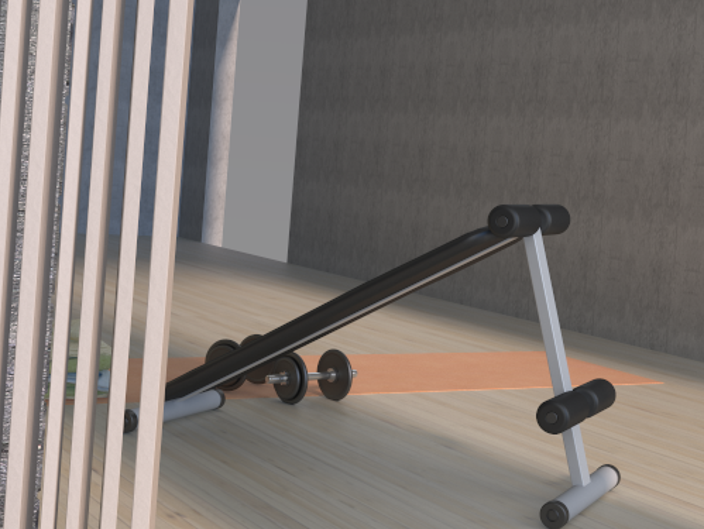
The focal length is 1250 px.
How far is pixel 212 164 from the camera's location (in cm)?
1034

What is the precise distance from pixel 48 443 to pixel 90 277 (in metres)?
0.14

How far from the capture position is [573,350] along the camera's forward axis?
596cm

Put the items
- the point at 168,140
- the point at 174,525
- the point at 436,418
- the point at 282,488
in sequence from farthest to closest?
the point at 436,418 → the point at 282,488 → the point at 174,525 → the point at 168,140

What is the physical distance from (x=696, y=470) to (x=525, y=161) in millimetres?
3452

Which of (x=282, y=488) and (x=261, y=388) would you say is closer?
(x=282, y=488)

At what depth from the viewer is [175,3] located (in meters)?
1.06

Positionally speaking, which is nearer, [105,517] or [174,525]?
[105,517]

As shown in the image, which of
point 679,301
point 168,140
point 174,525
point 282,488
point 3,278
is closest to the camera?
point 3,278

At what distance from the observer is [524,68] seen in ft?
23.0

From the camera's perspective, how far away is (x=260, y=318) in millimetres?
6142

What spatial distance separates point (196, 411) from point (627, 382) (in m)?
2.07

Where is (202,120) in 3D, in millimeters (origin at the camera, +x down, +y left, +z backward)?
(-1208, 1256, -10410)

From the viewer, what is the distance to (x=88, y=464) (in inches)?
43.3

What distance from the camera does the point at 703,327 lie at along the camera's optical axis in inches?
234

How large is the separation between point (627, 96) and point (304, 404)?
2.98 meters

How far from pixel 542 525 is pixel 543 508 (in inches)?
2.2

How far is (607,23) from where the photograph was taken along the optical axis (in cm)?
648

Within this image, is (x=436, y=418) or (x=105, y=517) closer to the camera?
(x=105, y=517)

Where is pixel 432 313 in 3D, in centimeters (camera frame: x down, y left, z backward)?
(27, -44, -690)

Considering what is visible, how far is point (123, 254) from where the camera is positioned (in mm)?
1065

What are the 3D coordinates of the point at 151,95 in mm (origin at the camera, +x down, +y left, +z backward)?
(-1432, 1696, -10455)

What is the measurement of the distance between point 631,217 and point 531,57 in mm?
1184
